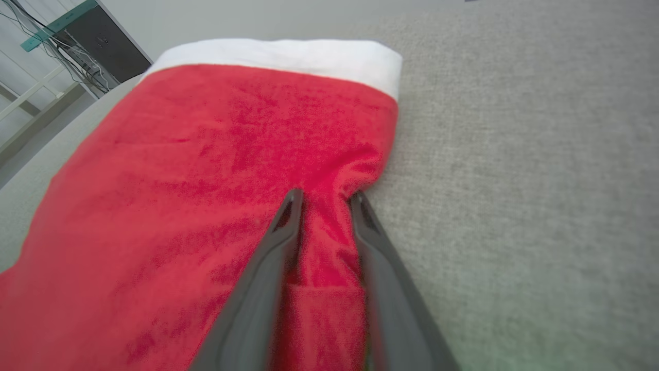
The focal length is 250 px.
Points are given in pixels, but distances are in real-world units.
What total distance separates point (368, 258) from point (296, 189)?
0.037 metres

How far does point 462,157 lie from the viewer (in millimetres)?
96

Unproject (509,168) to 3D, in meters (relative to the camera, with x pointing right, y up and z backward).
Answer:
(0.064, 0.005, -0.087)

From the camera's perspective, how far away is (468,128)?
104 mm

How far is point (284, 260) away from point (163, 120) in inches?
3.10

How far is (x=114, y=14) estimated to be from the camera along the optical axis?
2.314 ft

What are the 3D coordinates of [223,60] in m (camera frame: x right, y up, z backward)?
(-0.045, 0.053, -0.109)

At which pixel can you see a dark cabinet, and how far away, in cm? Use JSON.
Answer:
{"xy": [103, 46], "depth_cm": 139.8}

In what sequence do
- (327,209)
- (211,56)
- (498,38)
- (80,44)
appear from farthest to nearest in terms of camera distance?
1. (80,44)
2. (498,38)
3. (211,56)
4. (327,209)

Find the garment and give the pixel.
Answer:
(205, 180)

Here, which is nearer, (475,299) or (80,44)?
(475,299)

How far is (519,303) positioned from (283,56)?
117mm

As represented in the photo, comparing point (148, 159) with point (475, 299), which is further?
point (148, 159)

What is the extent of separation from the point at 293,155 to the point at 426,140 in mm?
57

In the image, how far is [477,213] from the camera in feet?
0.268

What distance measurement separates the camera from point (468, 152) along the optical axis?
9.7cm

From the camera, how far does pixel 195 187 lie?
0.099 meters

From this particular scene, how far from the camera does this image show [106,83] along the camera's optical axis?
1.467 m

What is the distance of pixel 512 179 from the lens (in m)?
0.085
